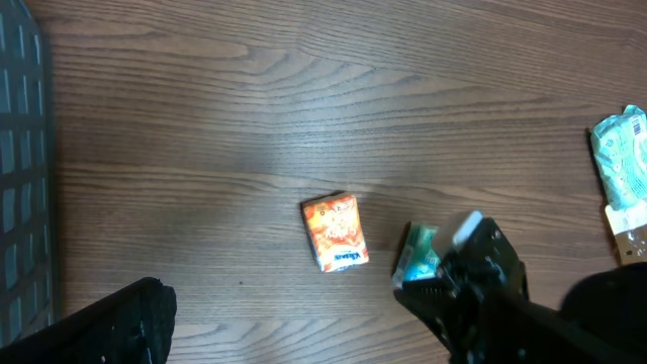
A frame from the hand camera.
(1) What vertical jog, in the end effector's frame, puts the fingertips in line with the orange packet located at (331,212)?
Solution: down by 0.097 m
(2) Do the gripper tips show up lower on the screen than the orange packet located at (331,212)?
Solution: yes
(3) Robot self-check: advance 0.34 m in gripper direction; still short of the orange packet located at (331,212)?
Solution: no
